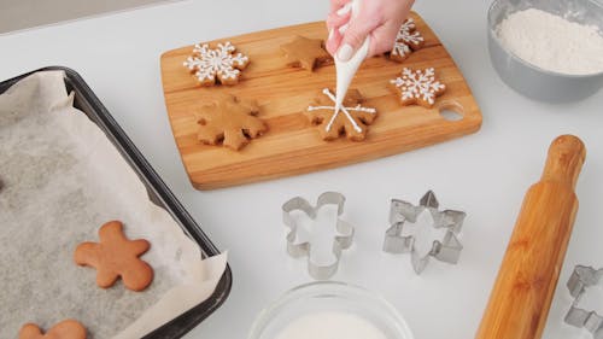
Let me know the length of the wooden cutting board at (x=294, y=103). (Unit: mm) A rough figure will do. Somewhere around 341 mm.
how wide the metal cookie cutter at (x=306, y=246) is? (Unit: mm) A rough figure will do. Approximately 66 mm.
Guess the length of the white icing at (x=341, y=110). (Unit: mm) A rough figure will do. It's about 74 mm long.
